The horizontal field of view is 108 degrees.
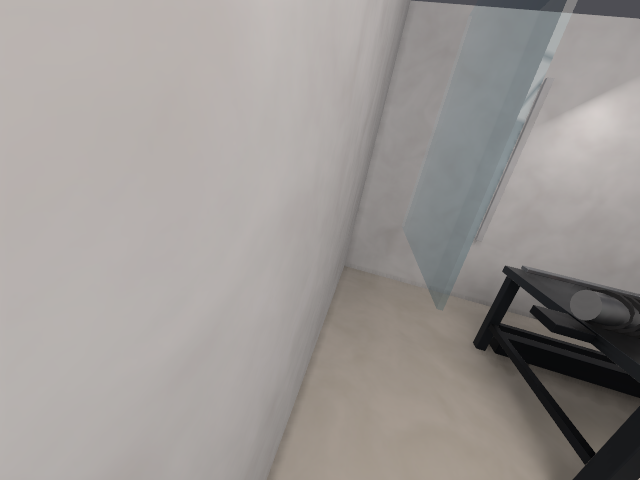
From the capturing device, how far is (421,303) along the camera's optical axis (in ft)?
8.61

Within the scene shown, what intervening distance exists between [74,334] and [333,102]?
1.643 feet

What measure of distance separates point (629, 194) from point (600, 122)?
2.544 ft

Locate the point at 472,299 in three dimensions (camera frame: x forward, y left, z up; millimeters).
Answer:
(2907, -1914, -747)

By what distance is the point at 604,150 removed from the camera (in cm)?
222.6

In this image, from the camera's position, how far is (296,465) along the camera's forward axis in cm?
104.0

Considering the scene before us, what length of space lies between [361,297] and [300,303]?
1.93m

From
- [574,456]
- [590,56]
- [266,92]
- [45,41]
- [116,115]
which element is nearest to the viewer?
[45,41]

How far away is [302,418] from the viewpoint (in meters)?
1.23

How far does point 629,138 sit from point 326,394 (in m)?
3.50

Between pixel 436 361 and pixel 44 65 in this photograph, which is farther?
pixel 436 361

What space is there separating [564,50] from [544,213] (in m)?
1.50

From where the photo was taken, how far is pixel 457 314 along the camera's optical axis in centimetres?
254.8

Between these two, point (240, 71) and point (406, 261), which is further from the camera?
point (406, 261)

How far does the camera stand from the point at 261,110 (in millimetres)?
222

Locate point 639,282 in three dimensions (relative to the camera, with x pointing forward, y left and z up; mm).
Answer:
(2450, -3379, -449)

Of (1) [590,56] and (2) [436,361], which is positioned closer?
(2) [436,361]

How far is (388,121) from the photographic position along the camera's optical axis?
2.59m

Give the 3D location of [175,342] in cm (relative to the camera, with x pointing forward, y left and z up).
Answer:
(18.7, 11.7, -8.3)

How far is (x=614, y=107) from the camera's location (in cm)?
212.8

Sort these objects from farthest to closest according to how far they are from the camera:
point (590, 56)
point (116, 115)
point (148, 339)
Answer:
1. point (590, 56)
2. point (148, 339)
3. point (116, 115)

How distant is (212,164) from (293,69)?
17.0cm

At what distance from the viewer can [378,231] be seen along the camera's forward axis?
2950 mm
